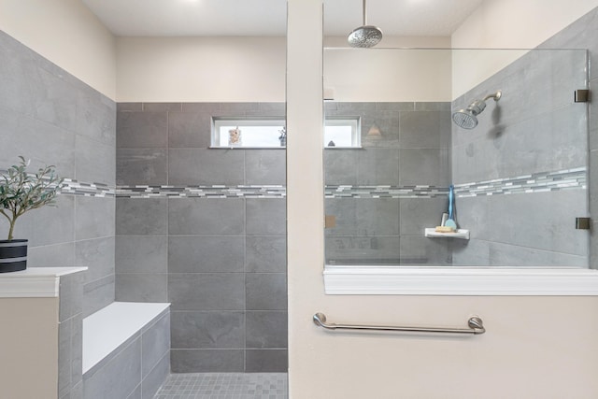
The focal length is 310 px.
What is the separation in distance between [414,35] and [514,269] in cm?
199

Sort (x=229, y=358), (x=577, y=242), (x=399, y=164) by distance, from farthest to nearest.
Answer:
(x=229, y=358)
(x=399, y=164)
(x=577, y=242)

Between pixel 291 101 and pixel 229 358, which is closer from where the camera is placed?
pixel 291 101

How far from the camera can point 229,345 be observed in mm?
2498

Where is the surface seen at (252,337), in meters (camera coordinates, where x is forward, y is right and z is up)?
(2.50, -0.37, -1.11)

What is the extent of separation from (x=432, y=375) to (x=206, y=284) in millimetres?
1880

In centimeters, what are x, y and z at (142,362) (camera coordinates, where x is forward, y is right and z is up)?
(203, -102, -106)

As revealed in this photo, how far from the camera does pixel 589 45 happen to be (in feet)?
4.17

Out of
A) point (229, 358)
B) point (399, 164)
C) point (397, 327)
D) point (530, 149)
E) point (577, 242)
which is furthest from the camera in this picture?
point (229, 358)

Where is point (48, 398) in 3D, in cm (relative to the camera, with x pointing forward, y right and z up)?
(128, -103, -82)

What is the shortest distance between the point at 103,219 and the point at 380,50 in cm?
230

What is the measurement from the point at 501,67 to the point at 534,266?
44.5 inches

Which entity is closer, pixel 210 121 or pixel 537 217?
pixel 537 217

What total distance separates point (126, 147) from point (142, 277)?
1066 millimetres

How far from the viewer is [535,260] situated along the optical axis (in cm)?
130

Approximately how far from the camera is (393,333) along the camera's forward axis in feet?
3.54

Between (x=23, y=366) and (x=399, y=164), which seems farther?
(x=399, y=164)

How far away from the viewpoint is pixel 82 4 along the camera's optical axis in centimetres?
218

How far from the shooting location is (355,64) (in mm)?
1799

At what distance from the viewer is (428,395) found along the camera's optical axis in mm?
1092

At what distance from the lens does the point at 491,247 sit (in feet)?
5.10

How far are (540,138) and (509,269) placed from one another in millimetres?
726

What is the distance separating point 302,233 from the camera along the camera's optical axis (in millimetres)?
1098
